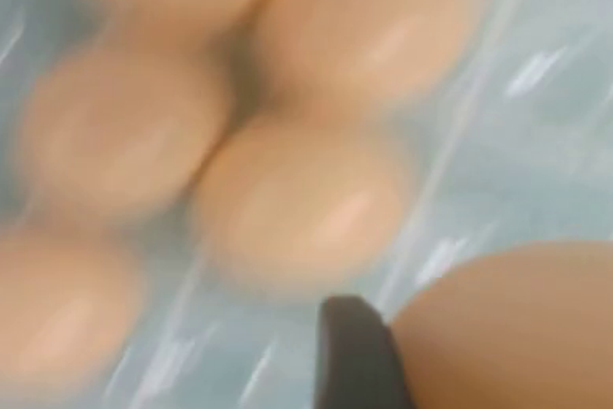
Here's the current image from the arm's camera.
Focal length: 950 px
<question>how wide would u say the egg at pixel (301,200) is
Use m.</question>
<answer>0.050 m</answer>
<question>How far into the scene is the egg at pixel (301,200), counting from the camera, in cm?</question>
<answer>22.4 cm</answer>
